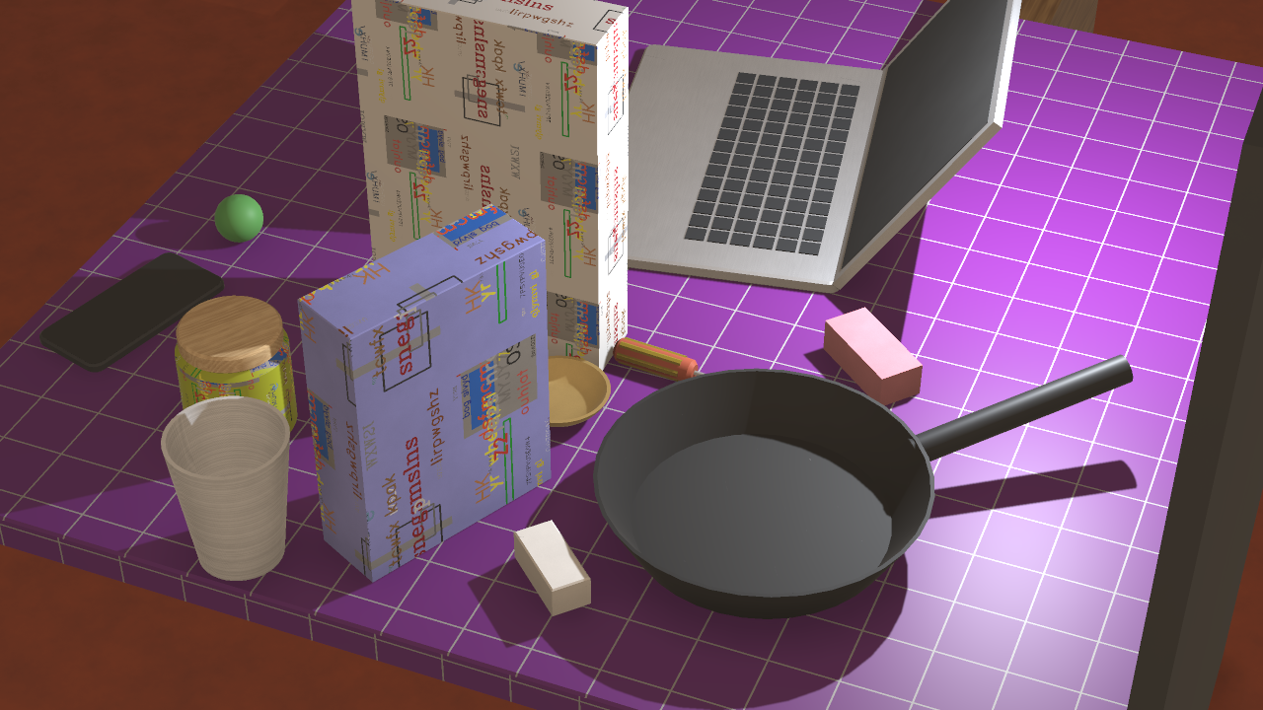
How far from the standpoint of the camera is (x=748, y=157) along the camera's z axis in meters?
1.980

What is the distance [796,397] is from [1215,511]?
446mm

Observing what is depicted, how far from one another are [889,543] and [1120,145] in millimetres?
571

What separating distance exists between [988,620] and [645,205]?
0.527m

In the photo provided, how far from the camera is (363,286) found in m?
1.498

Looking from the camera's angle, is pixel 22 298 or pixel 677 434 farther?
pixel 22 298

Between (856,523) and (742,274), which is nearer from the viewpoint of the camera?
(856,523)

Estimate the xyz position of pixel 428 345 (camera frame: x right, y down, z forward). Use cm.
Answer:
(-13.4, -0.6, 151.0)

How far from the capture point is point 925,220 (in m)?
1.930

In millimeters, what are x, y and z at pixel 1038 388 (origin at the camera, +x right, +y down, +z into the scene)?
(295, 24, 1661)

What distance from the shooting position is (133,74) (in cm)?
353.4

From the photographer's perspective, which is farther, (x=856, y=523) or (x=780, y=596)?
(x=856, y=523)

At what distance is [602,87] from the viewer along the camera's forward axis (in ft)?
5.291

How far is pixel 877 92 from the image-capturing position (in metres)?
2.064

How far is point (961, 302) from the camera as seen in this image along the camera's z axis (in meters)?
1.843

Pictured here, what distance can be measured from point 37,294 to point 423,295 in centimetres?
174.2

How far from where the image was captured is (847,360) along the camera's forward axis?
1765 millimetres
